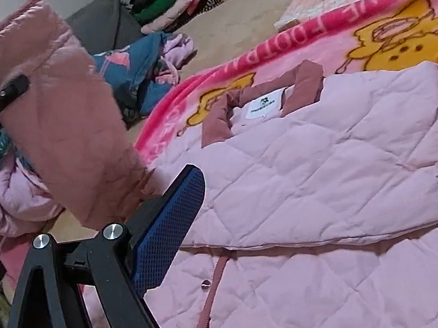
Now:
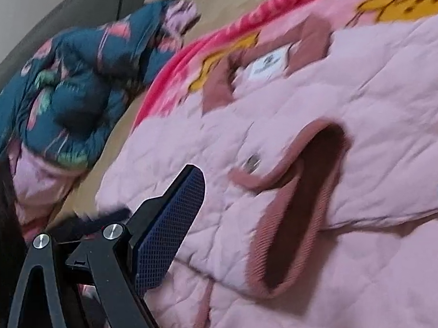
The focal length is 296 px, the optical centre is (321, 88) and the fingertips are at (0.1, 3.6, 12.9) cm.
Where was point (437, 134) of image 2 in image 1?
[411, 170]
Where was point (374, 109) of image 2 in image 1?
[359, 150]
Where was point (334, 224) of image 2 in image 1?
[321, 241]
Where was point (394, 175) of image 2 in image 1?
[374, 202]
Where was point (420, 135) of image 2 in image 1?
[397, 171]
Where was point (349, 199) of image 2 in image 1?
[334, 221]
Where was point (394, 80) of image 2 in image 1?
[378, 124]
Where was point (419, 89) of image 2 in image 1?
[398, 132]
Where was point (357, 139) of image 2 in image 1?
[343, 173]
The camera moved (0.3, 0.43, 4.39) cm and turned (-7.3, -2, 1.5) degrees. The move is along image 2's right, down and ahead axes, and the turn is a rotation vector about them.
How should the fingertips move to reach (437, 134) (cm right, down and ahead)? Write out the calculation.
Same point in image 1: (411, 170)
Lens distortion: too large to triangulate
Estimated depth ~ 20.2 cm
Right of the camera ~ 8.4 cm
Down from the camera ~ 3.3 cm
Offset = (right, down, depth) - fingertips = (8.4, 3.3, 20.2) - (0.1, 3.6, 12.9) = (8.3, -0.3, 7.3) cm
Between the fingers? no
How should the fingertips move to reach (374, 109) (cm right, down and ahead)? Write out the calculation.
Same point in image 1: (359, 150)
Lens distortion: small
Without the rotation = (359, 150) rotated by (7.3, 2, -1.5) degrees = (370, 111)
Parallax in x = 370 - 374 = -4 px, too small to triangulate
Estimated depth ~ 23.8 cm
Right of the camera = (x - centre x) * depth / focal length = (374 - 321) * 23.8 / 296 = 4.3 cm
Down from the camera = (y - centre y) * depth / focal length = (109 - 88) * 23.8 / 296 = 1.7 cm
Offset = (right, down, depth) - fingertips = (4.3, 1.7, 23.8) - (0.1, 3.6, 12.9) = (4.2, -1.9, 10.9) cm
Between the fingers? no
